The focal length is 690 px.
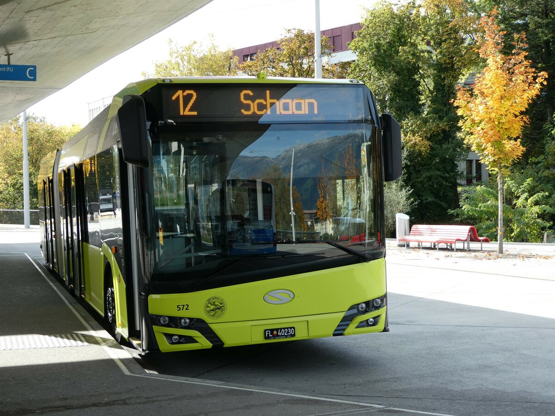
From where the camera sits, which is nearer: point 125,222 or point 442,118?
point 125,222

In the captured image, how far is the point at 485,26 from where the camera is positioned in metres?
22.1

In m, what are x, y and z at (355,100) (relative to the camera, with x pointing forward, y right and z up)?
(7.15, 0.80, 1.11)

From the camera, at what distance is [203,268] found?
661cm

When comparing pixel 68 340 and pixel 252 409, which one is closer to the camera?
pixel 252 409

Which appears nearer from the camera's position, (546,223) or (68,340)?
(68,340)

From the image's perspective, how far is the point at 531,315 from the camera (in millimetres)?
10181

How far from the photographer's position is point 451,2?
36628mm

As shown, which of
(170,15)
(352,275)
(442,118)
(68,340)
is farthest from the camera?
(442,118)

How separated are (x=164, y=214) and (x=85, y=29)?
10985 mm

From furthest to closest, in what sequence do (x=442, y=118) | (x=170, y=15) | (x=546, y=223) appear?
(x=442, y=118)
(x=546, y=223)
(x=170, y=15)

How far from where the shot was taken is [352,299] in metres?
7.04

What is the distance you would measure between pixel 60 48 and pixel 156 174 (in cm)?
1283

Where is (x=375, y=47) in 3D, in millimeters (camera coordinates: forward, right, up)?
(39189, 5565, 9112)

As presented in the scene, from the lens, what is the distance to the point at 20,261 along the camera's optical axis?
2248 cm

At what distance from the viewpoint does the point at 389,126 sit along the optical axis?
7356 mm

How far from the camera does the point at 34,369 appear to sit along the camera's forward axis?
7.34 metres

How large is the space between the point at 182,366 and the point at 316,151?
2.84 m

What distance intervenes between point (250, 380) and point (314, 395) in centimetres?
97

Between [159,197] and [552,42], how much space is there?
114ft

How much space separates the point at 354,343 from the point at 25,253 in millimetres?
20540

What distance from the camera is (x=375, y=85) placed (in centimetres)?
3897

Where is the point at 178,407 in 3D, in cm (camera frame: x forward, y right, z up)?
(581, -84, -168)
